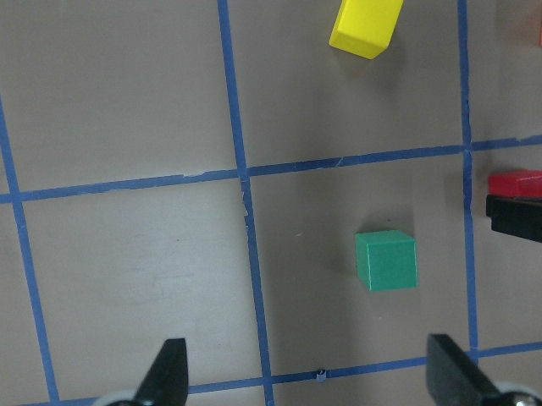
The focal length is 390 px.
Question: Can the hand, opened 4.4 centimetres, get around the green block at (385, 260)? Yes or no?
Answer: No.

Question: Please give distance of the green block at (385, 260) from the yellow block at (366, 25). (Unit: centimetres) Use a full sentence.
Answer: The direct distance between the green block at (385, 260) and the yellow block at (366, 25) works out to 21.9 centimetres.

